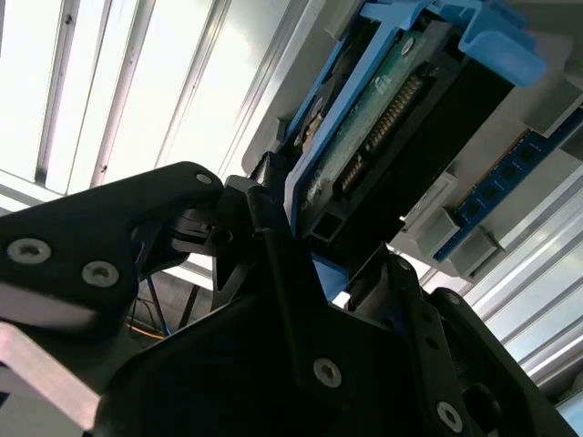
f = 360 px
Q1. What is the Euclidean distance between the disk at [382, 118] and the point at [20, 42]? Tell me briefly.
A1. The point at [20, 42] lies at a distance from the disk at [382, 118] of about 24.8 cm.

Q2. does the point at [17, 95] sit closer to the lens than the point at [90, 261] does
Answer yes or no.
A2. No

Q3. Assess if the point at [43, 332] is at a larger distance from the camera than the disk at [382, 118]. Answer yes or no.
A3. No

Q4. How far is the point at [93, 200] from me, looking through this camera? Tell me briefly.
A4. The distance between the lens and the point at [93, 200] is 7.9 cm.

Q5. What distance separates the point at [20, 42] from the camera? Tell me briefly.
A5. The range from the camera to the point at [20, 42] is 22.5 cm.

Q6. Give the depth of the point at [106, 84] relative to the camera. Tell me briefly.
A6. The point at [106, 84] is at a depth of 23.8 cm.

Q7. Tell me the distance between the point at [22, 147] and the point at [93, 200]. Tell me briefly.
A7. The straight-line distance between the point at [22, 147] and the point at [93, 200] is 24.3 cm.

